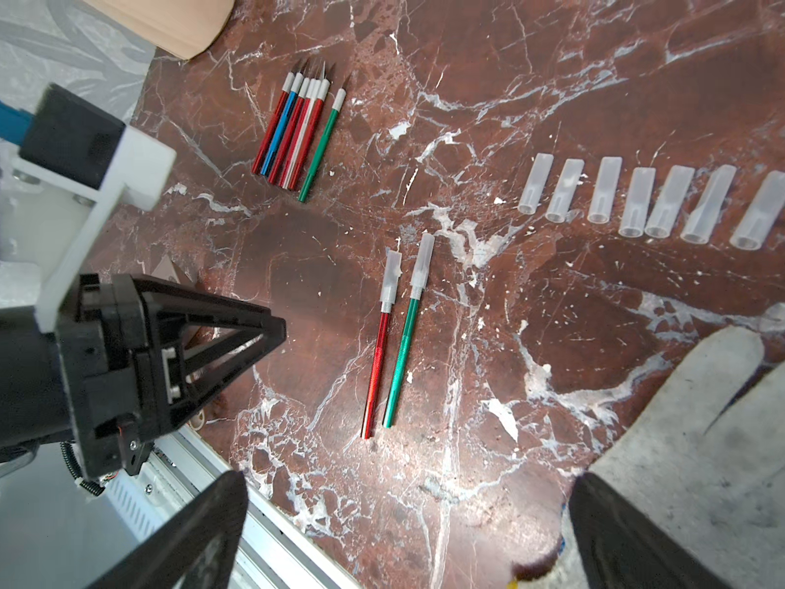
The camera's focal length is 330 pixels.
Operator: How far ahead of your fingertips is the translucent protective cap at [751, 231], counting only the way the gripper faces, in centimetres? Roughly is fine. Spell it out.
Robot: eleven centimetres
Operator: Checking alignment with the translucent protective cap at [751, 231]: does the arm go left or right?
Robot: right
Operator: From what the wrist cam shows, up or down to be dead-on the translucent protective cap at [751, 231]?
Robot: up
